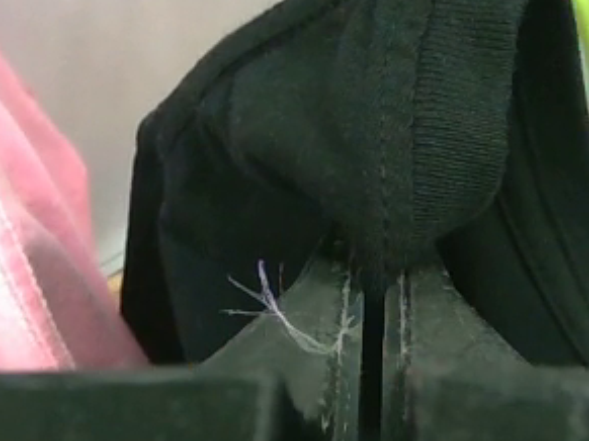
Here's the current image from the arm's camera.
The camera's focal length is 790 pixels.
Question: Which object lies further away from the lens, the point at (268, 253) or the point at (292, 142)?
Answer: The point at (268, 253).

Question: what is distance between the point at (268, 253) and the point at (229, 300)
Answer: Approximately 0.6 inches.

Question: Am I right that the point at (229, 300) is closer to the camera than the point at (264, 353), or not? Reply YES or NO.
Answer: NO.

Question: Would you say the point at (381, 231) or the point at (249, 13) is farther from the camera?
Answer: The point at (249, 13).

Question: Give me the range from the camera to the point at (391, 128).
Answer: Approximately 4.3 inches.

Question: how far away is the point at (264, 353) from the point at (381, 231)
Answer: Approximately 1.2 inches.

